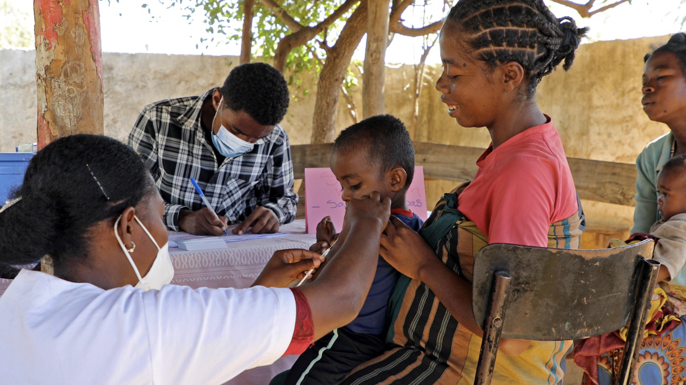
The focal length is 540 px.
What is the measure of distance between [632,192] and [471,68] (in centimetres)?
327

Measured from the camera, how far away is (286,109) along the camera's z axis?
308 cm

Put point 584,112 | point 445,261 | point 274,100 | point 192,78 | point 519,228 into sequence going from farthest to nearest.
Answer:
point 192,78, point 584,112, point 274,100, point 445,261, point 519,228

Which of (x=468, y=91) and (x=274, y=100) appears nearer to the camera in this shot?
(x=468, y=91)

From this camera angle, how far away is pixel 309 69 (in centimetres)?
773

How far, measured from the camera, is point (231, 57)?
10.4m

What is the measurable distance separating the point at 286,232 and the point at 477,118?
1.53 meters

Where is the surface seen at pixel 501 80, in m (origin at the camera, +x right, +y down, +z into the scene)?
(0.48, -0.34, 1.61)

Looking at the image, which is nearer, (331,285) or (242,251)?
(331,285)

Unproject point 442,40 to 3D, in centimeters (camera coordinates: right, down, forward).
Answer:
(32, -49, 171)

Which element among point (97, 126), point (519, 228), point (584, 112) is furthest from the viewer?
point (584, 112)

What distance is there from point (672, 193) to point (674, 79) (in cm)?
68

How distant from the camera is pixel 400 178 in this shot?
6.95 ft

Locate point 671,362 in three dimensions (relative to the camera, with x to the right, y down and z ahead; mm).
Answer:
(1494, 775, 2438)

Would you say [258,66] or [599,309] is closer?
[599,309]

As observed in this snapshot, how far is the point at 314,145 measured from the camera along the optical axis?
4.87m

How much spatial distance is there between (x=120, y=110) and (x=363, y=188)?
9.21m

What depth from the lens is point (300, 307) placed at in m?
1.21

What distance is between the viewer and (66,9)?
2.08 meters

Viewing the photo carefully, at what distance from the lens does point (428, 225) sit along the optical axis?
1.84m

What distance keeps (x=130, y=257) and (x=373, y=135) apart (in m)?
1.13

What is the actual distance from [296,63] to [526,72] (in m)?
6.22

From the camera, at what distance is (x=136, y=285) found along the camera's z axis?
1.39 metres
